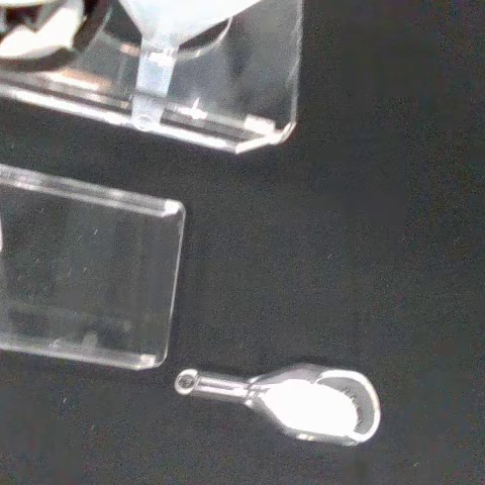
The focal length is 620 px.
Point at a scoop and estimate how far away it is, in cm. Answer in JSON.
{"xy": [312, 401], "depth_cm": 32.5}
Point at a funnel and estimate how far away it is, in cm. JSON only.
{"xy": [153, 41], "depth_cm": 15.6}
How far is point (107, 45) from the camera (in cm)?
15.9
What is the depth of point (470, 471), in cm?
33.8
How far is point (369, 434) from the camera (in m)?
0.324
